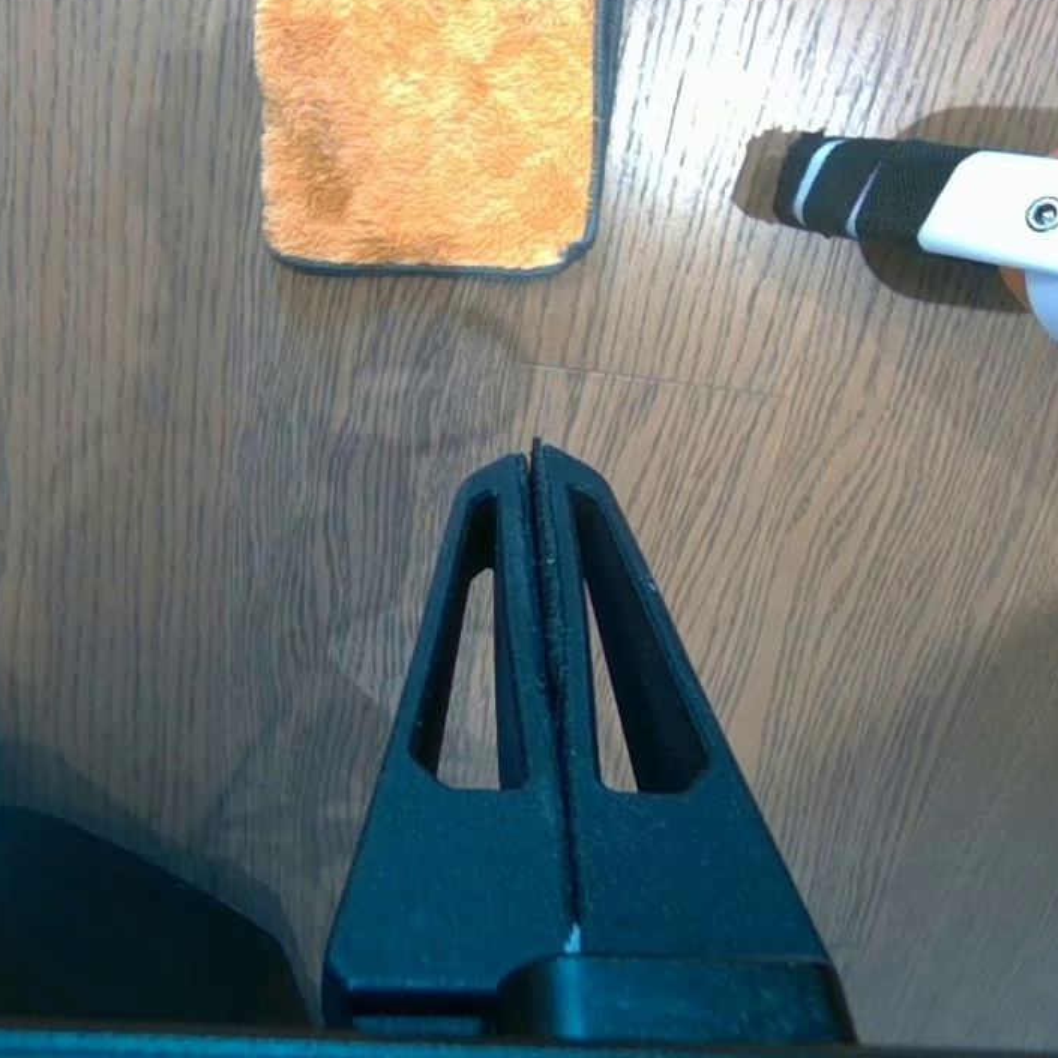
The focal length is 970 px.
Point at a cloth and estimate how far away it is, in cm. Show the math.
Pixel: (426, 119)
Endpoints: (263, 127), (605, 127)
Size in pixels = 605 - 263 = 342 px
True size ~ 13.4 cm
Depth = focal length * true size / size in pixels = 970 * 13.4 / 342 = 38.0 cm
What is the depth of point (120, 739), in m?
0.51
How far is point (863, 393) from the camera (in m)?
0.41
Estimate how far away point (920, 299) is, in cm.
39.5
